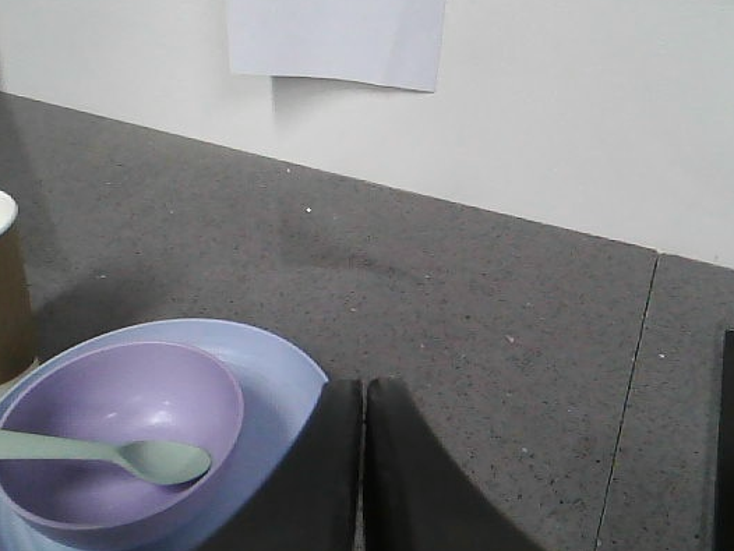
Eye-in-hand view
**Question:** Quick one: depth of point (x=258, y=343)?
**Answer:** I'd estimate 19.2 inches.

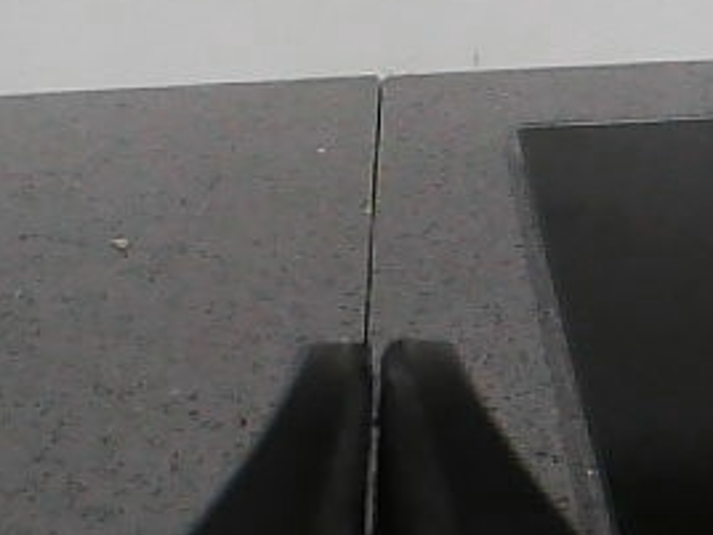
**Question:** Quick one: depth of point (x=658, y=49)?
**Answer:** I'd estimate 24.5 inches.

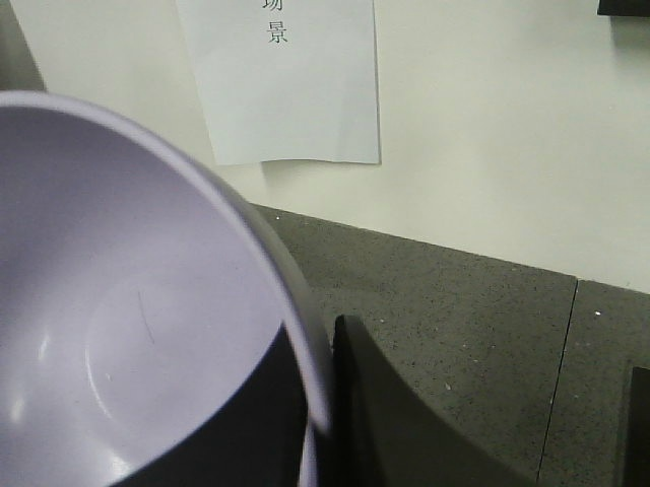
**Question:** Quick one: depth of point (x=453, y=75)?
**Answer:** I'd estimate 19.4 inches.

